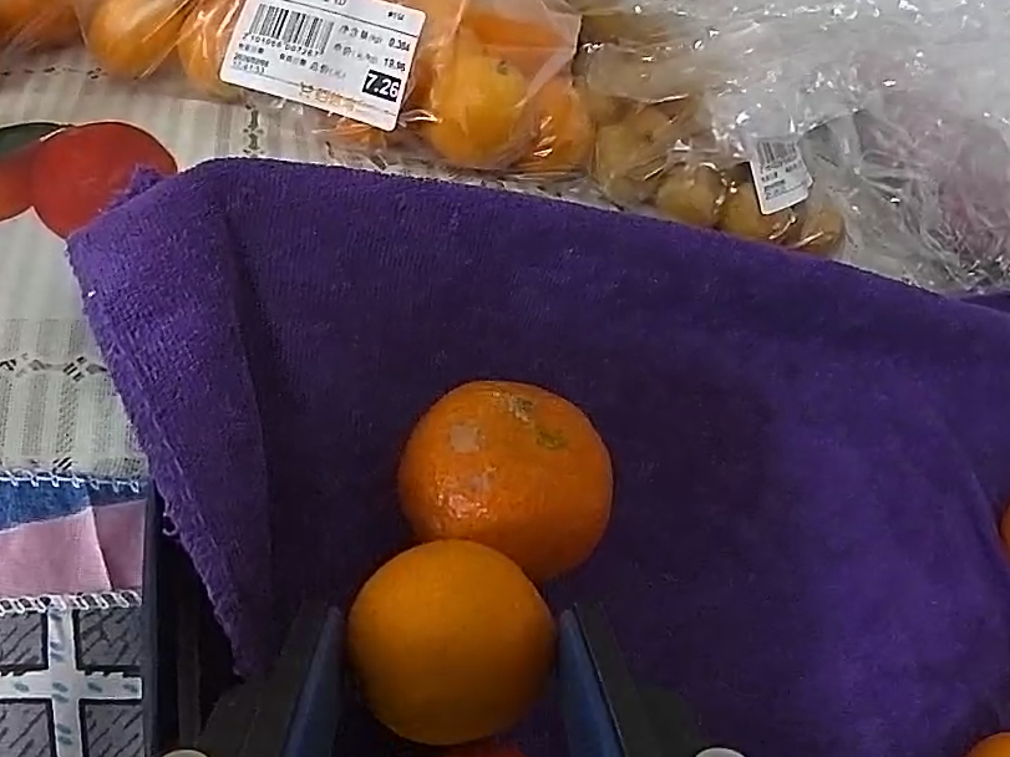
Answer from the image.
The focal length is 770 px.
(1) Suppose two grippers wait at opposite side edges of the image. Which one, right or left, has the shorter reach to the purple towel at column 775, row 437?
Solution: Right
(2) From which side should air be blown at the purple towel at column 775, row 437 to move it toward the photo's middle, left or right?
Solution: Right
